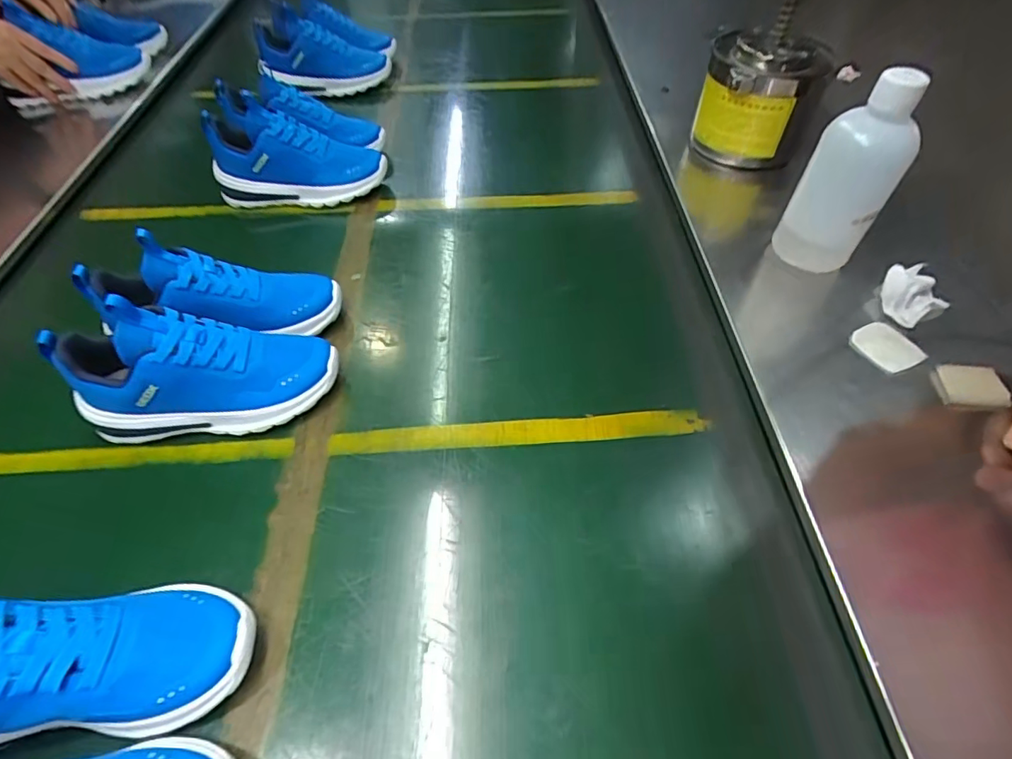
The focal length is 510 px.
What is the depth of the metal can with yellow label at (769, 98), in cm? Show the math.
Endpoints: (767, 29), (731, 168)
True size ~ 18.5 cm
Size in pixels = sqrt((767 - 731)**2 + (168 - 29)**2) = 144 px
Depth = focal length * true size / size in pixels = 510 * 18.5 / 144 = 65.5 cm
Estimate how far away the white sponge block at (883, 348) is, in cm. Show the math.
Endpoints: (859, 328), (912, 367)
True size ~ 6.1 cm
Size in pixels = sqrt((912 - 859)**2 + (367 - 328)**2) = 66 px
Depth = focal length * true size / size in pixels = 510 * 6.1 / 66 = 47.1 cm
